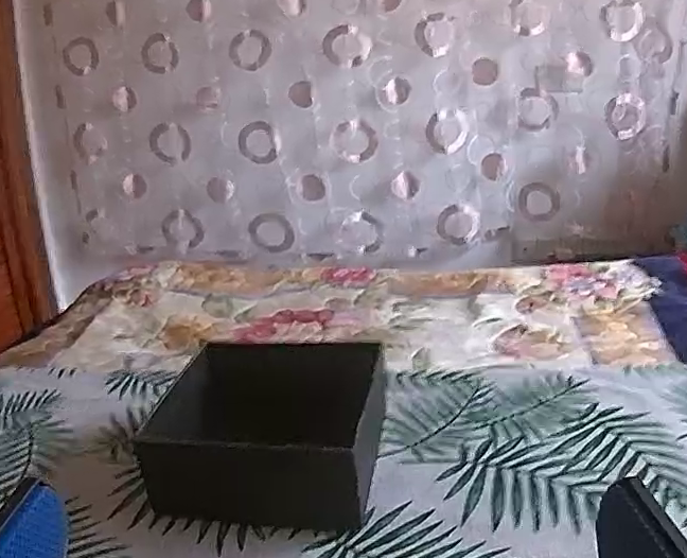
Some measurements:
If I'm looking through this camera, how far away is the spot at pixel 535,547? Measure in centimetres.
32 centimetres
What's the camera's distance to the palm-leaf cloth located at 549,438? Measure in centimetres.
41 centimetres
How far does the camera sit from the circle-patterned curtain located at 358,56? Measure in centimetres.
211 centimetres
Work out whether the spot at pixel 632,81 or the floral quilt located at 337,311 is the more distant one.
the spot at pixel 632,81
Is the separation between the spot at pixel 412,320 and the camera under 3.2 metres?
yes
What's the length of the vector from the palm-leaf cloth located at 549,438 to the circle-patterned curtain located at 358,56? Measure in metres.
1.91 metres
